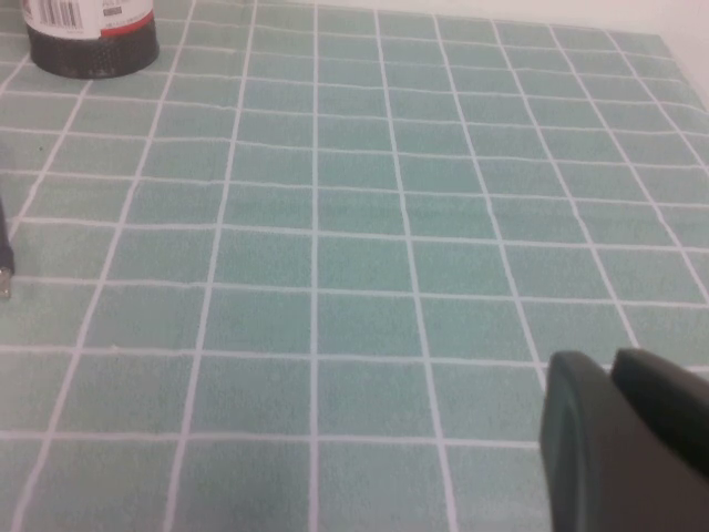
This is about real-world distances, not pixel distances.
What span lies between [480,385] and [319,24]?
0.362 meters

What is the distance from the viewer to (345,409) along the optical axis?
0.885 ft

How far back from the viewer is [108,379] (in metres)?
0.272

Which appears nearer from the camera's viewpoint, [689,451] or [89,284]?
[689,451]

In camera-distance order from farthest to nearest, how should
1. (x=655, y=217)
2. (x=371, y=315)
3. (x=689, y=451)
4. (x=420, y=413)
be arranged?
(x=655, y=217) > (x=371, y=315) > (x=420, y=413) > (x=689, y=451)

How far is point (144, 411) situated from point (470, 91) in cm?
32.8

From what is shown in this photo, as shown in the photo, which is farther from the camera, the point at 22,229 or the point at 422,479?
the point at 22,229

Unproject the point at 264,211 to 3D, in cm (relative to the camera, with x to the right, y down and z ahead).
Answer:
(-4.7, -3.7, 35.9)

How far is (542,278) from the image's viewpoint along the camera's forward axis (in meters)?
0.338

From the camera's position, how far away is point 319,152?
404 millimetres

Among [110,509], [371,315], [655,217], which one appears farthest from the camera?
[655,217]

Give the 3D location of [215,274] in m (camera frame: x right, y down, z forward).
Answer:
(-0.065, -0.003, 0.321)

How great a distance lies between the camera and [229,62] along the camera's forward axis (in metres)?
0.478

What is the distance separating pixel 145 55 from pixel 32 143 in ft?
0.370

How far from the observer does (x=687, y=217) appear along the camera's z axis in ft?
1.267

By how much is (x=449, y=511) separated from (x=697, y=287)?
189mm

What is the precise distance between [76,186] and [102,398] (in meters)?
0.144

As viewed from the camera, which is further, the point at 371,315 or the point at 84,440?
the point at 371,315

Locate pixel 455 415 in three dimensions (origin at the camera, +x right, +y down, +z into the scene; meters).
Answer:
(0.042, 0.054, 0.272)

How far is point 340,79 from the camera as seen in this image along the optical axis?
0.475 meters

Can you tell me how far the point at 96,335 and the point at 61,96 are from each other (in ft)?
0.683

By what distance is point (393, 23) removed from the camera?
1.807ft

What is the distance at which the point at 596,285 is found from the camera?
33.7 cm
